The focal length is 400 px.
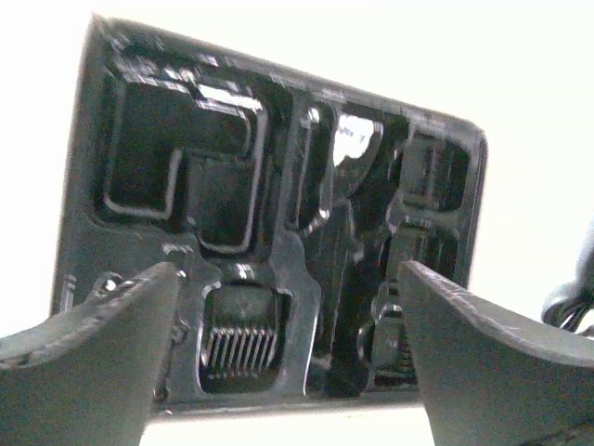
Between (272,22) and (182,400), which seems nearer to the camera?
(182,400)

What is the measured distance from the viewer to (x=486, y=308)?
3.88 inches

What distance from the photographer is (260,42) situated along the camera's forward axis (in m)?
0.272

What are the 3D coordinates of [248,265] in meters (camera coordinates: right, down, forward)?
(-0.028, 0.024, 0.227)

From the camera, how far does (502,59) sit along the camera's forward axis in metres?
0.356

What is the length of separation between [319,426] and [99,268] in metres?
0.215

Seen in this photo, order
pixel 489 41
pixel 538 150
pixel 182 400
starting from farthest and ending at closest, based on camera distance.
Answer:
pixel 538 150, pixel 489 41, pixel 182 400

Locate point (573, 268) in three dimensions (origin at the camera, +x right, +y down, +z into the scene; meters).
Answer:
(0.286, 0.048, 0.414)

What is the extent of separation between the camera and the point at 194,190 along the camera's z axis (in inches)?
8.89

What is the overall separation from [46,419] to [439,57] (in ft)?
1.148

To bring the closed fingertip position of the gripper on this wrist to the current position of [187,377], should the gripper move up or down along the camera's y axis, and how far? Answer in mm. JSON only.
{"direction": "down", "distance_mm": 64}

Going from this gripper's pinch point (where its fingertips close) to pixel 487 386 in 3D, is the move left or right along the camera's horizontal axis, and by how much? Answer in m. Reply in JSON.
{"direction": "right", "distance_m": 0.044}

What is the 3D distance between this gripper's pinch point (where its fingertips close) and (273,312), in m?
0.093

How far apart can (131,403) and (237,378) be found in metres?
0.126

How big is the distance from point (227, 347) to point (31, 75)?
0.190 m

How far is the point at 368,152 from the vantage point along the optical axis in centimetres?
25.1

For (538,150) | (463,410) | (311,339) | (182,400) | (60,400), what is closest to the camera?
(60,400)

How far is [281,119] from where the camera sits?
0.230m

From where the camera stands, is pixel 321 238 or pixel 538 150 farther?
pixel 538 150

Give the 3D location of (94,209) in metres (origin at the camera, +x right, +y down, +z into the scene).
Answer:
(-0.099, -0.007, 0.192)

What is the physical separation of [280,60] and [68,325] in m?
0.236

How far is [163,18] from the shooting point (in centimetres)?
24.7

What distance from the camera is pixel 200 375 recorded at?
0.709 feet

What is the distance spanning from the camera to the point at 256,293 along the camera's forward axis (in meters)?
0.231

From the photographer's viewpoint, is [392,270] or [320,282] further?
[392,270]

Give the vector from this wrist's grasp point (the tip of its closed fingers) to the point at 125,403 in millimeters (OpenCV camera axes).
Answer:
(-41, 28, -46)

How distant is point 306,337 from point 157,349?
0.416 feet
